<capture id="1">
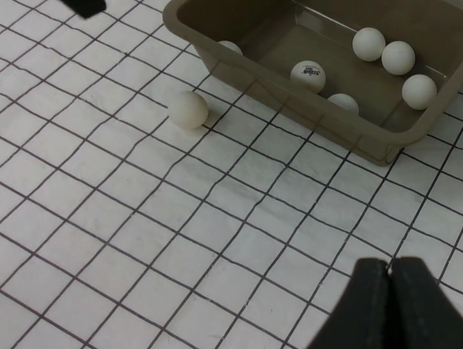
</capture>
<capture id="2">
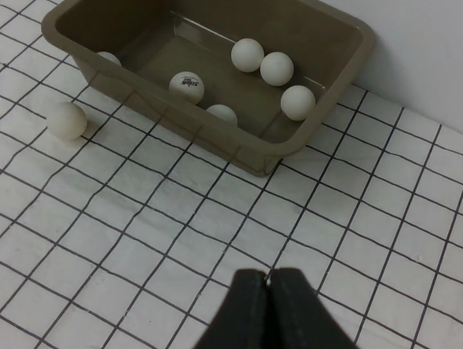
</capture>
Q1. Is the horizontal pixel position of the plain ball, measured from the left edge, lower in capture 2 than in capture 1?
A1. yes

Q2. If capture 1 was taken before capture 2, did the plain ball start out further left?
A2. no

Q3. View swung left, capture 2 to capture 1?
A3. yes

